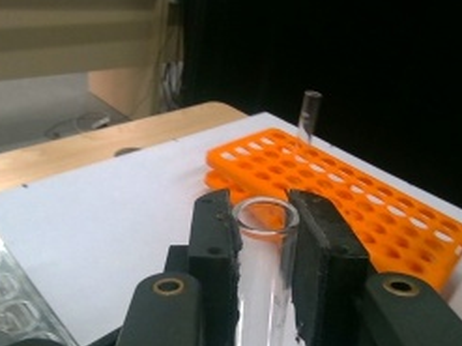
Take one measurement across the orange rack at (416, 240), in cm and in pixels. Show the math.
Actual size: about 24.5 cm
Edges: (217, 147), (457, 259)
Size in the image = sqrt((457 - 217)^2 + (259 - 147)^2) = 265 px
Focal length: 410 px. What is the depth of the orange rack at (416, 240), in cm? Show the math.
Distance = focal length * actual size / size in the image = 410 * 24.5 / 265 = 37.9 cm
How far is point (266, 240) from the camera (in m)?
0.09
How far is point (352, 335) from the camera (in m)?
0.08
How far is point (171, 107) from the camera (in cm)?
194.7
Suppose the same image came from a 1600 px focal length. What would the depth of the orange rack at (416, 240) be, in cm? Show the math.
Distance = focal length * actual size / size in the image = 1600 * 24.5 / 265 = 147.9 cm
